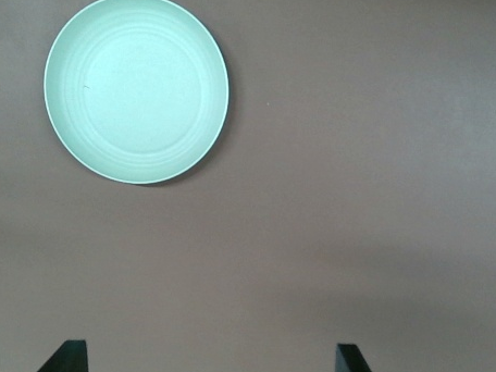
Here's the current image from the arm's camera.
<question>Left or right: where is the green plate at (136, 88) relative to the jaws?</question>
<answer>Left.</answer>
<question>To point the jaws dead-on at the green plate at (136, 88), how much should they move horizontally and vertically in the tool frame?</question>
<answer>0.121 meters to the left; 0.156 meters up.</answer>
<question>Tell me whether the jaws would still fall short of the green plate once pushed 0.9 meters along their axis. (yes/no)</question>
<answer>No.</answer>
